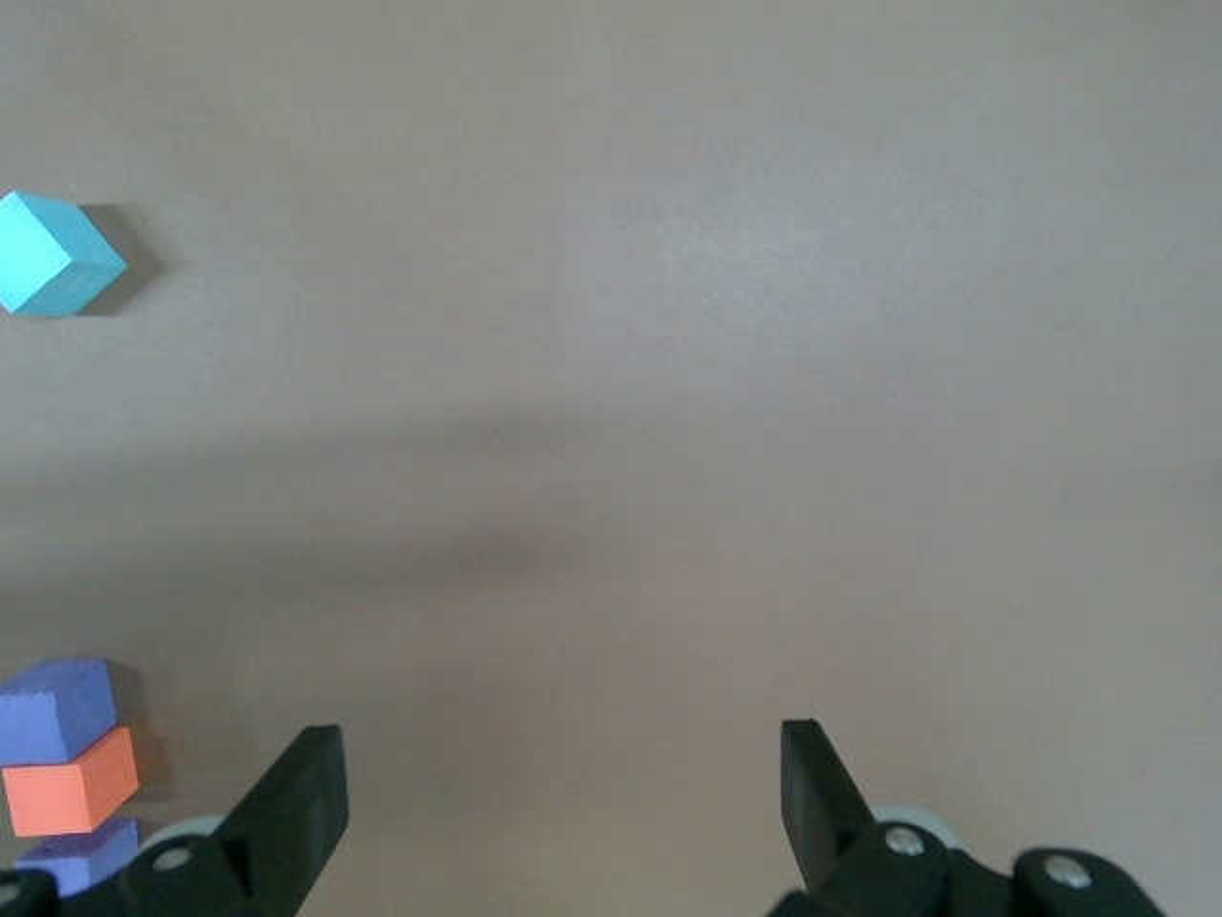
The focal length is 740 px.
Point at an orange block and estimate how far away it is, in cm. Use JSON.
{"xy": [69, 797], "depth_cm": 54.9}
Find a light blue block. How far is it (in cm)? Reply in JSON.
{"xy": [58, 262], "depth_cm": 51.1}
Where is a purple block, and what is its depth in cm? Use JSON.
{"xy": [58, 707], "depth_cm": 55.0}
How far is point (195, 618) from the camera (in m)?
0.624
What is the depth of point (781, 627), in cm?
61.1
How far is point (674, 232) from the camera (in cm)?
55.4
